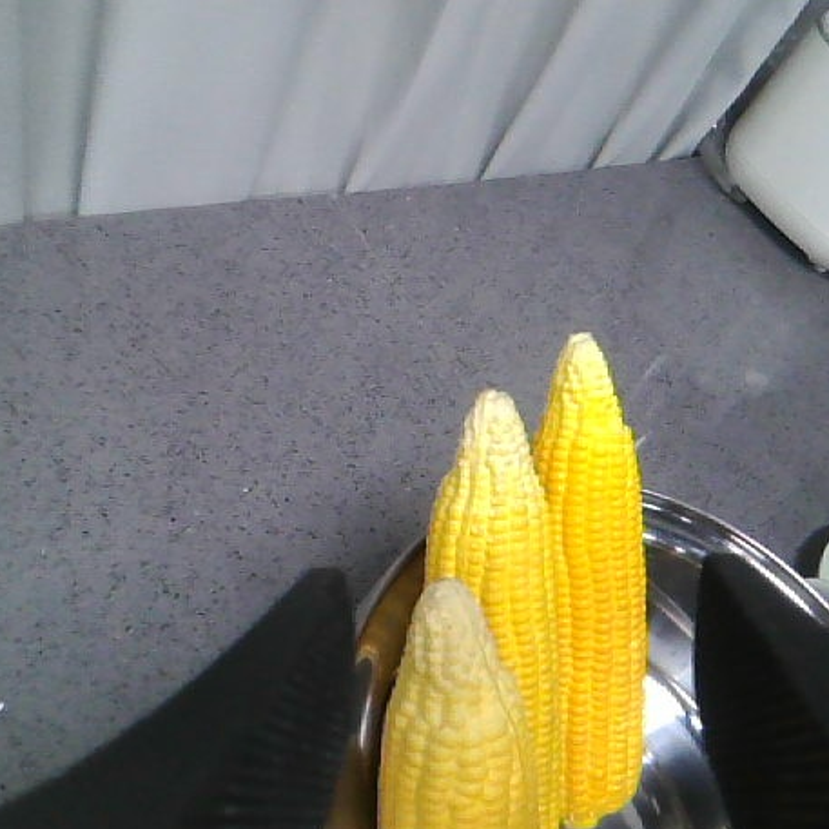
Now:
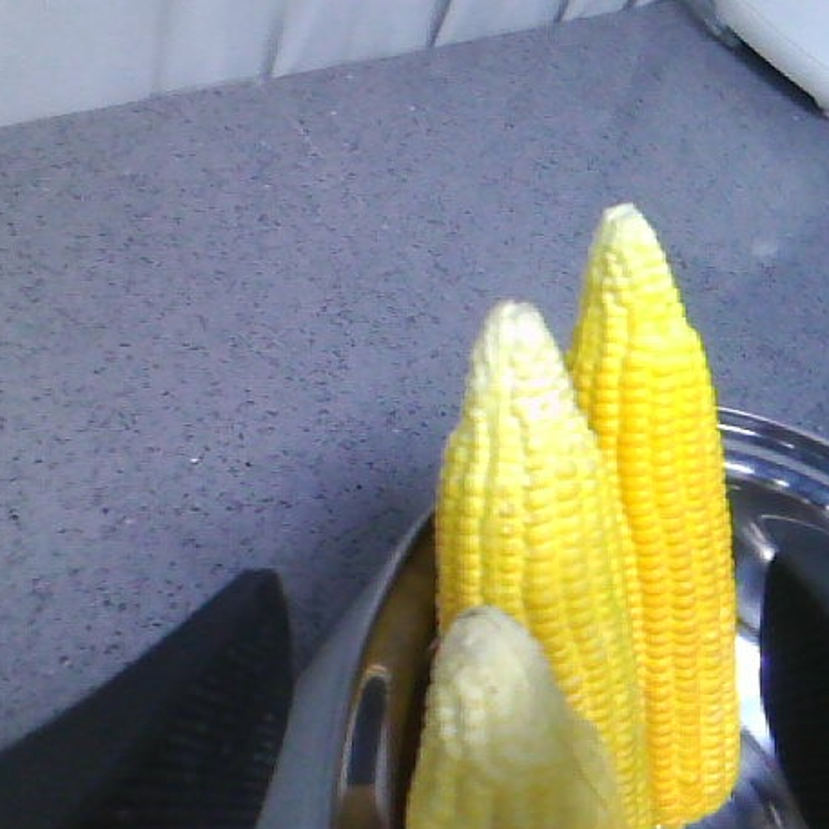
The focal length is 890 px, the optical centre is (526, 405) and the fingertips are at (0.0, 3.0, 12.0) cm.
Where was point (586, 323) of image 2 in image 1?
[550, 413]
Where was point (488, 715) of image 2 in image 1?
[444, 643]
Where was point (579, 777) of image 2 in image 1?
[499, 701]
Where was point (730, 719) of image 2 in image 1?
[634, 733]
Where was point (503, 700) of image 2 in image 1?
[454, 634]
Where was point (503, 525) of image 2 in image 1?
[472, 542]
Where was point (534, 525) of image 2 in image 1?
[493, 544]
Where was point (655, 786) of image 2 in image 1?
[569, 776]
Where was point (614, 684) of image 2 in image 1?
[540, 674]
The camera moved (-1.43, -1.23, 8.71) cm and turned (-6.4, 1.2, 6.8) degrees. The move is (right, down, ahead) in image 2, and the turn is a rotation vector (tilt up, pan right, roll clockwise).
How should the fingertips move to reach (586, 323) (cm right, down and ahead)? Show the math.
In image 1: (550, 413)
Lens distortion: small
Without the rotation = (550, 413) rotated by (6.4, -1.2, -6.8) degrees = (526, 312)
Parallax in x = 526 - 586 = -60 px
Pixels from centre = 526 - 526 = 0 px
Depth = (focal length · move right - pixels from centre · move ahead) / parallax = (890 · (-1.43) - 0 · 8.71) / (-60) = (-1272.7 - 0) / (-60) = -1272.7 / (-60) = 21.2 cm
Right of the camera = (x - centre x) · depth / focal length = (586 - 526) · 21.2 / 890 = 1.4 cm
Down from the camera = (y - centre y) · depth / focal length = (323 - 405) · 21.2 / 890 = -2.0 cm
From the fingertips = (right, down, depth) - fingertips = (1.4, -2.0, 21.2) - (0.0, 3.0, 12.0) = (1.4, -5.0, 9.2) cm
Would closing now pinch that exact spot? no
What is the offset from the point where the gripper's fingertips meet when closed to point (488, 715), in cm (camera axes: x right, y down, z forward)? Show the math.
In image 1: (444, 643)
Lens distortion: small
Without the rotation = (444, 643) rotated by (6.4, -1.2, -6.8) degrees = (450, 549)
Parallax in y = 549 - 715 = -166 px
Pixels from centre = 549 - 405 = 144 px
Depth = (focal length · move down - pixels from centre · move ahead) / parallax = (890 · (-1.23) - 144 · 8.71) / (-166) = (-1094.7 - 1254.24) / (-166) = -2348.94 / (-166) = 14.2 cm
Right of the camera = (x - centre x) · depth / focal length = (488 - 526) · 14.2 / 890 = -0.6 cm
Down from the camera = (y - centre y) · depth / focal length = (715 - 405) · 14.2 / 890 = 4.9 cm
From the fingertips = (right, down, depth) - fingertips = (-0.6, 4.9, 14.2) - (0.0, 3.0, 12.0) = (-0.6, 1.9, 2.2) cm
Would closing now pinch that exact spot? no
